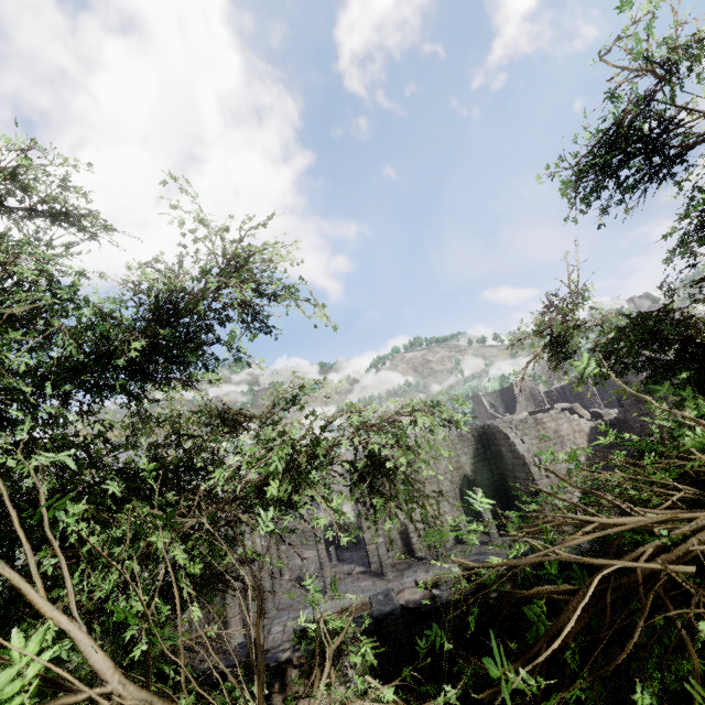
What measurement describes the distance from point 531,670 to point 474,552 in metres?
24.2

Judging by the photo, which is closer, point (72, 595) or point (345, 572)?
point (72, 595)

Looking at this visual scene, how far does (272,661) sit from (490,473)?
76.5 ft

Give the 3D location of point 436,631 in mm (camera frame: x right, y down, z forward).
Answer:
(359, 1191, 1503)

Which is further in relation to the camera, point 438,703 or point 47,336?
point 47,336

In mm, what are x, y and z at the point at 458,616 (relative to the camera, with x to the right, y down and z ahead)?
(1769, 4391, 5867)

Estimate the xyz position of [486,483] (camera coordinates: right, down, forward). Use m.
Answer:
(9.65, 9.41, 25.41)

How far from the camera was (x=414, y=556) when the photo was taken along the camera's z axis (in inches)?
937

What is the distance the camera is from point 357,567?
24.4 meters

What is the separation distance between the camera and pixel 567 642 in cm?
104

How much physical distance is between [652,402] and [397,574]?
79.0ft

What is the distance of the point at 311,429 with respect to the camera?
13.1 feet

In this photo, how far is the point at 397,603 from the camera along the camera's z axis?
232 inches

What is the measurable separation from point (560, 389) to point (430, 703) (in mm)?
42321

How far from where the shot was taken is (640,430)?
24250 millimetres

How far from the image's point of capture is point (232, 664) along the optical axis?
5.46 meters

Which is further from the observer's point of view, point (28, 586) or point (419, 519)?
point (419, 519)

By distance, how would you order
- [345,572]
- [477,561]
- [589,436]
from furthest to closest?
[589,436] > [345,572] > [477,561]

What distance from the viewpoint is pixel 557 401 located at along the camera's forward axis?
3766 cm

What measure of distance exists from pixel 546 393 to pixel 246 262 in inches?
1629

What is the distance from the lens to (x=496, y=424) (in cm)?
2405

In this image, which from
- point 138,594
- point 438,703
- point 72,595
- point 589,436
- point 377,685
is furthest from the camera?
point 589,436

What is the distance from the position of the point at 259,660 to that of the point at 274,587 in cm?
2673
